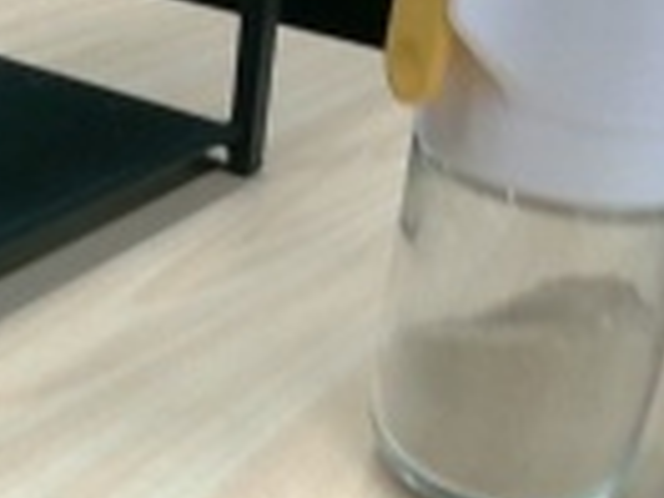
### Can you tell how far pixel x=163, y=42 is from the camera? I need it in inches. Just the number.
19.3

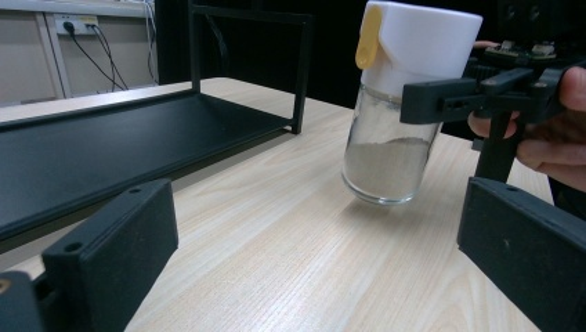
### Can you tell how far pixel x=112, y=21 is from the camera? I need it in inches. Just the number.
55.4

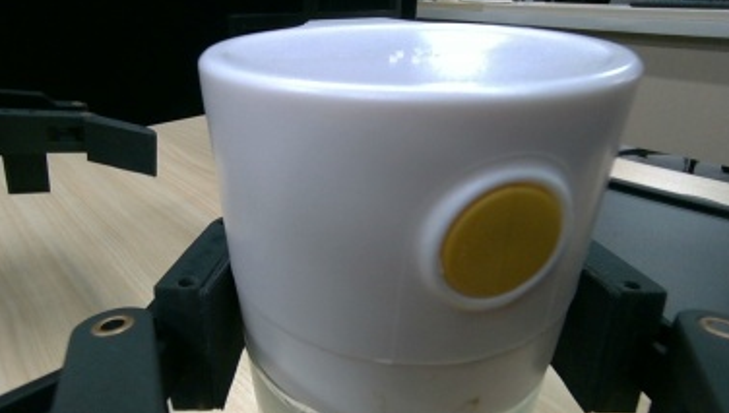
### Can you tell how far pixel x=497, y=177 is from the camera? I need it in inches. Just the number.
1.6

